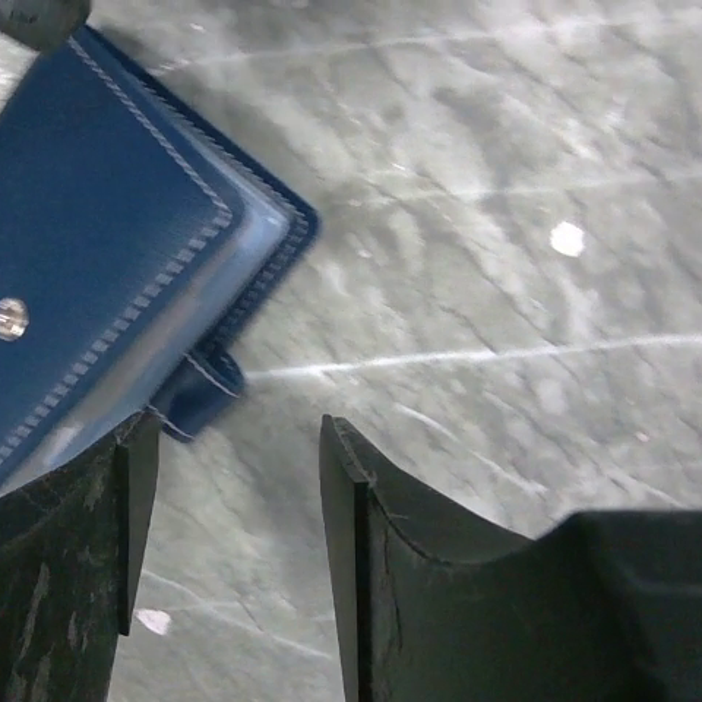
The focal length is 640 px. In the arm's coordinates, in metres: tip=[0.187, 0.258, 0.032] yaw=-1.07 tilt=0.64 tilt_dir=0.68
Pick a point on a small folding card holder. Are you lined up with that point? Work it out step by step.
Small folding card holder: at (114, 240)
Going straight down, the gripper lands at: (253, 394)
Gap right in the image ≈ -0.020 m
Gap up in the image ≈ 0.045 m
Image right, in the arm's axes = (cos(yaw), sin(yaw)) = (cos(-1.07), sin(-1.07)) = (0.480, -0.877)
Image up, in the arm's axes = (-sin(yaw), cos(yaw)) = (0.877, 0.480)
Move = gap right * image right + gap up * image up = -0.020 * (0.480, -0.877) + 0.045 * (0.877, 0.480) = (0.030, 0.039) m
Goal = tip + move = (0.187, 0.258) + (0.030, 0.039) = (0.217, 0.297) m
Length of the move = sqrt(0.030^2 + 0.039^2) = 0.049 m
Lined up (within 0.02 m)? 0.049 >= 0.02, so no
